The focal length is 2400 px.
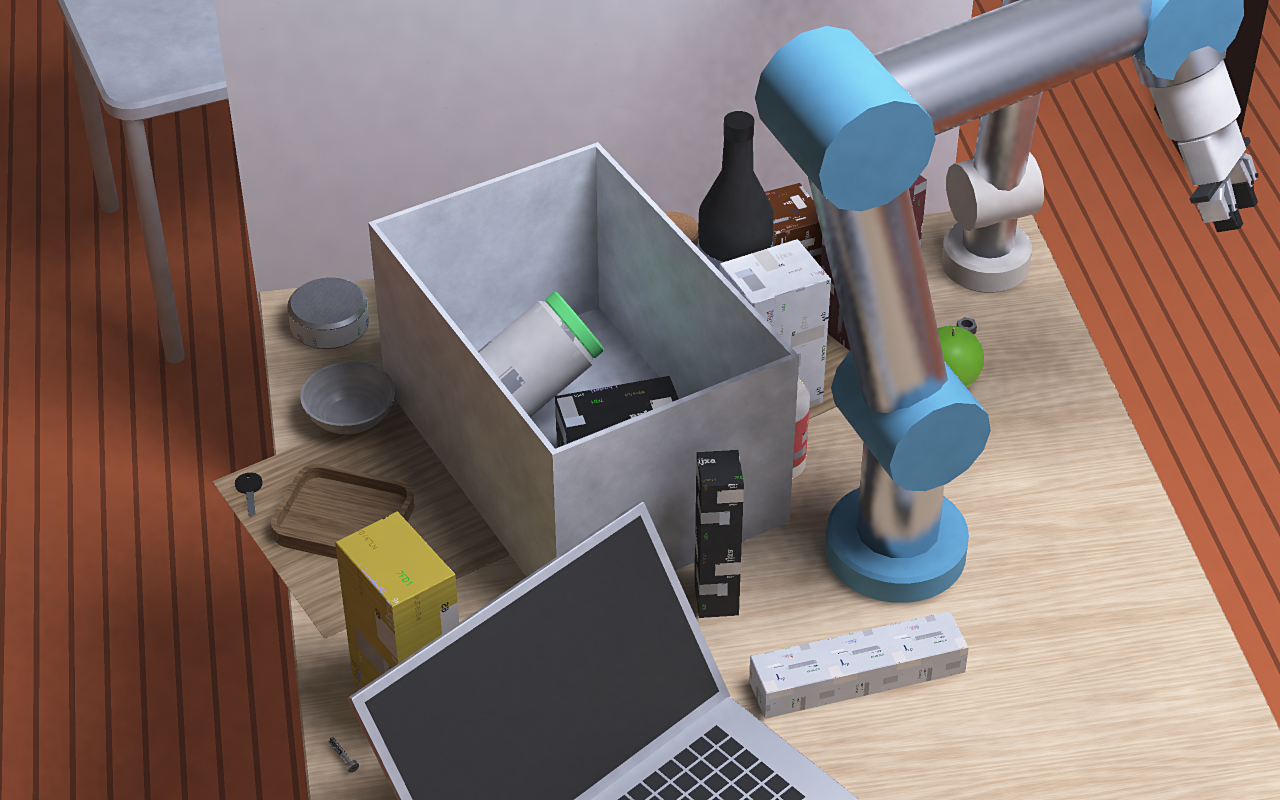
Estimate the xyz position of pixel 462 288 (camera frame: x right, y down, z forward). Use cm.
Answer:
(-18.4, -11.5, 248.3)

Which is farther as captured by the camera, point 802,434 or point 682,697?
point 802,434

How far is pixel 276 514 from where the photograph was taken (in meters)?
2.357

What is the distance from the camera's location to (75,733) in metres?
2.974

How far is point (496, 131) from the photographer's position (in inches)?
114.06

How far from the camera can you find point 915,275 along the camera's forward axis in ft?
6.696

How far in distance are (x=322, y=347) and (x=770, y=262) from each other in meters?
0.500

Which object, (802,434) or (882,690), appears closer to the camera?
(882,690)

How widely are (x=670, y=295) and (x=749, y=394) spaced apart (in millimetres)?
238

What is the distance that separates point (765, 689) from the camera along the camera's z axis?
7.112 feet

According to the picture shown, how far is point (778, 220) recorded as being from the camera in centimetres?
251.4

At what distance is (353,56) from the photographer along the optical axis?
9.147ft

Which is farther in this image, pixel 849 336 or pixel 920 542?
pixel 920 542

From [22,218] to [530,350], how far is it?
1.617 metres

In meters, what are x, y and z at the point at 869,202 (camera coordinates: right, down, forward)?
(0.184, -0.159, 1.929)

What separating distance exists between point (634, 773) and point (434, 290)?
593 mm

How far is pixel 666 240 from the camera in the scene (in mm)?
2384
